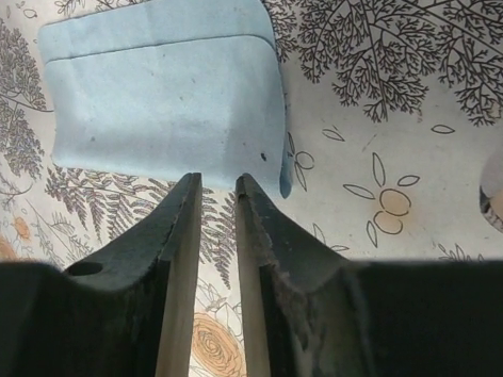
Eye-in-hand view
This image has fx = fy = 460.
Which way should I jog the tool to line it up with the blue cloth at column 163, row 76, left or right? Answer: left
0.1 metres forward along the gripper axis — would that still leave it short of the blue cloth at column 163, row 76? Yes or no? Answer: no
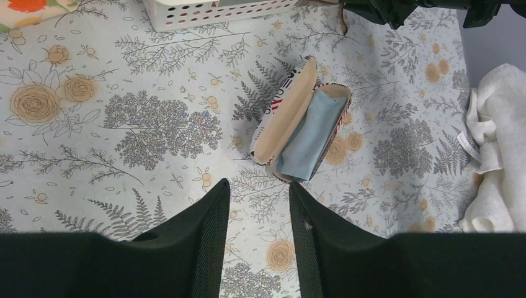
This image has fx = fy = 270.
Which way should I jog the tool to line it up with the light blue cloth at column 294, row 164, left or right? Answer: right
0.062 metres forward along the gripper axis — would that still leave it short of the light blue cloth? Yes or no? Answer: yes
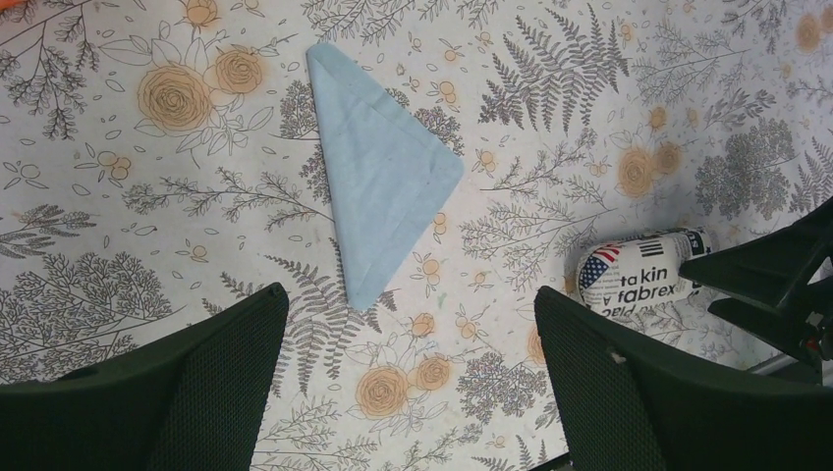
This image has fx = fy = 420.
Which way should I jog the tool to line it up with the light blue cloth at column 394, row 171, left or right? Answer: left
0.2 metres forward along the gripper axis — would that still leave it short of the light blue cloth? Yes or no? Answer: no
